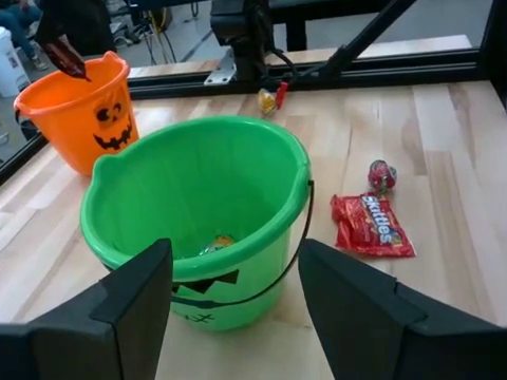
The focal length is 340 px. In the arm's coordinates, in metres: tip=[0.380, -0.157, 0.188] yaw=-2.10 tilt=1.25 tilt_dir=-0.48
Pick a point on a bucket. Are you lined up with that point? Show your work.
Bucket: at (79, 110)
Going straight down, the gripper lands: below the picture
Gap right in the picture ≈ -0.184 m
Gap up in the picture ≈ 0.328 m
Picture right, in the arm's axes = (cos(yaw), sin(yaw)) = (cos(-2.10), sin(-2.10)) = (-0.505, -0.863)
Picture up, in the arm's axes = (-sin(yaw), cos(yaw)) = (0.863, -0.505)
Move = gap right × picture right + gap up × picture up = -0.184 × (-0.505, -0.863) + 0.328 × (0.863, -0.505) = (0.376, -0.007) m
Goal = tip + move = (0.380, -0.157) + (0.376, -0.007) = (0.756, -0.164) m
Distance to move = √(0.376² + (-0.007)²) = 0.376 m
Lined up (within 0.02 m)? 0.376 ≥ 0.02, so no
